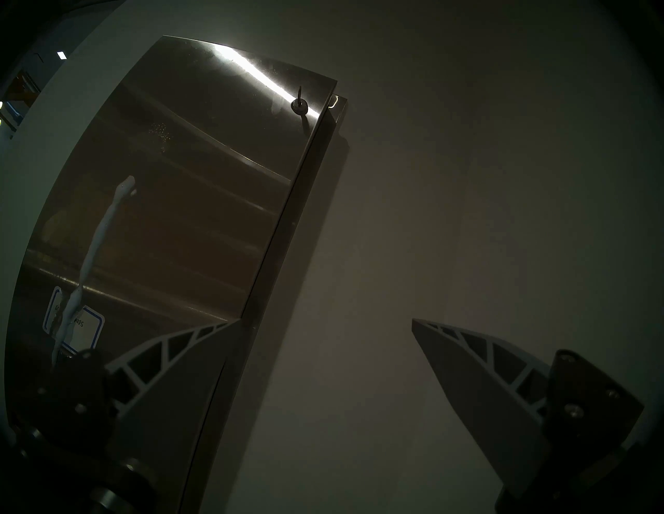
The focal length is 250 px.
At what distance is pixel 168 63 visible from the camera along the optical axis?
31.0 centimetres

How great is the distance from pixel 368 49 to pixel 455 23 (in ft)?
1.048

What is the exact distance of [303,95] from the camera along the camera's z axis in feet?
1.089

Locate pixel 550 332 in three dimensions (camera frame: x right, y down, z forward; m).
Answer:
(0.295, 0.103, 0.287)

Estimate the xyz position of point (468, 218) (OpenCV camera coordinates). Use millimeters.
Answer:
(231, -60, 399)

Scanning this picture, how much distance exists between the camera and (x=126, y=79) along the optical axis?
0.295 meters

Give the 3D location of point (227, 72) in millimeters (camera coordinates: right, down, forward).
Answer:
(-141, -258, 321)

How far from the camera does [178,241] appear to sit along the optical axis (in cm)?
26.9

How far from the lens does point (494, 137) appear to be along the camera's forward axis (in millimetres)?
433

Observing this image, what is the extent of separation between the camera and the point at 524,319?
0.309m

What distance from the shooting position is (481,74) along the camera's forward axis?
47.8cm

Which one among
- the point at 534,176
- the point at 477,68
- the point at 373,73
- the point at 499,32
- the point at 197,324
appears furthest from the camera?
the point at 499,32

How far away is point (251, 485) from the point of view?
10.74 inches

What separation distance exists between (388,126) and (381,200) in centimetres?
13.9

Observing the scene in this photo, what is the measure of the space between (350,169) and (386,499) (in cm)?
48.7

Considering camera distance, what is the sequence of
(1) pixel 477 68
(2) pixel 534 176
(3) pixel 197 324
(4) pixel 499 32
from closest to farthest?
1. (3) pixel 197 324
2. (2) pixel 534 176
3. (1) pixel 477 68
4. (4) pixel 499 32

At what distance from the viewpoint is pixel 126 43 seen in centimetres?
36.5

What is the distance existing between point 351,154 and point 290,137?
0.372 feet

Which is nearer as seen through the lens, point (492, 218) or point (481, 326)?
point (481, 326)

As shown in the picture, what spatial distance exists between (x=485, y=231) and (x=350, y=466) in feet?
1.311

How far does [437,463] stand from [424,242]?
12.85 inches

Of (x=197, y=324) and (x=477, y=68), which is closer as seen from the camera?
(x=197, y=324)

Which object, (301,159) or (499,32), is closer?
(301,159)
